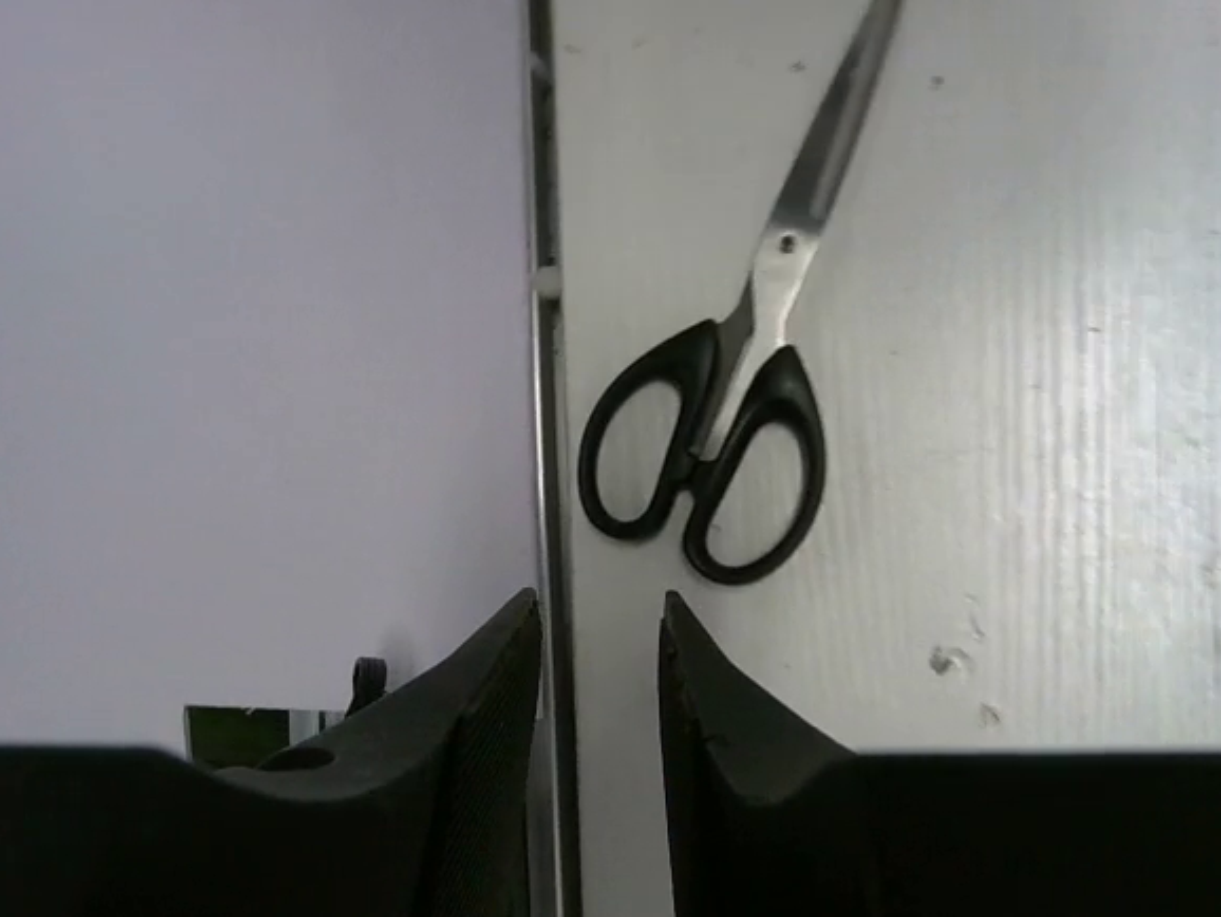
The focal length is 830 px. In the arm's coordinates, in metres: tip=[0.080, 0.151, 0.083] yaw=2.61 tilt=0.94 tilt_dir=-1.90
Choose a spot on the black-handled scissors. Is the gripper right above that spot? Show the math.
Black-handled scissors: pixel (738, 375)
Where the gripper would land: (682, 590)
Gap right in the image ≈ 0.015 m
Gap up in the image ≈ 0.055 m
Image right, in the arm's axes = (cos(yaw), sin(yaw)) = (cos(2.61), sin(2.61)) = (-0.862, 0.507)
Image up, in the arm's axes = (-sin(yaw), cos(yaw)) = (-0.507, -0.862)
Move = gap right · image right + gap up · image up = 0.015 · (-0.862, 0.507) + 0.055 · (-0.507, -0.862) = (-0.041, -0.040) m
New position = tip + move = (0.080, 0.151) + (-0.041, -0.040) = (0.039, 0.111) m
Length of the move = √((-0.041)² + (-0.040)²) = 0.057 m
Lined up (within 0.02 m)? 0.057 ≥ 0.02, so no
